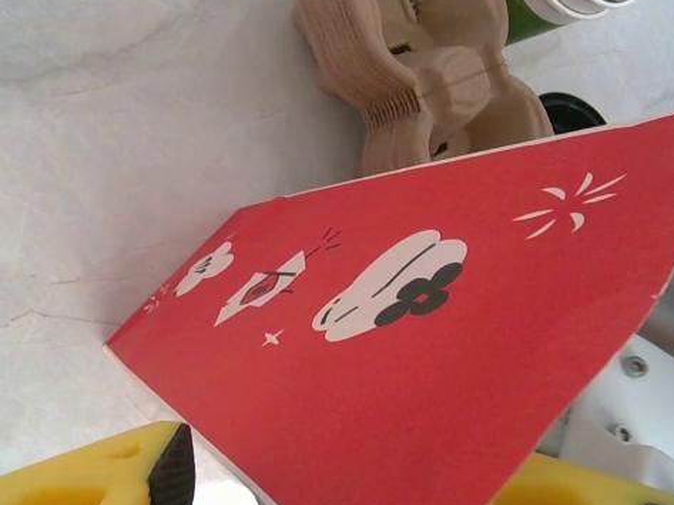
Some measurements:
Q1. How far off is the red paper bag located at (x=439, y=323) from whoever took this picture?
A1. I'd say 91 millimetres.

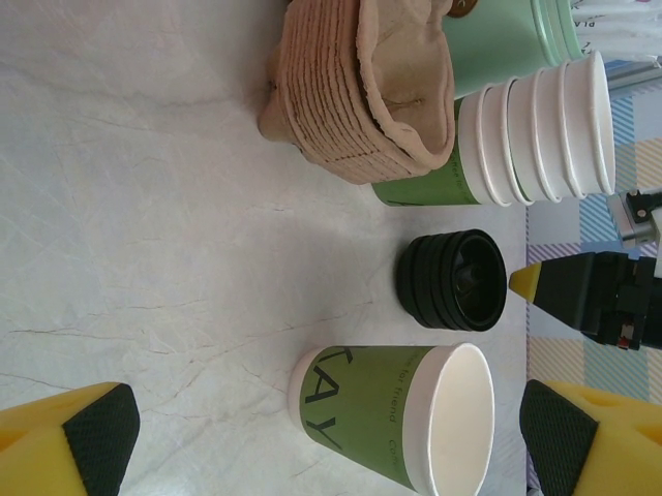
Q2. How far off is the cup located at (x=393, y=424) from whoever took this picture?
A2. I'd say 204 millimetres.

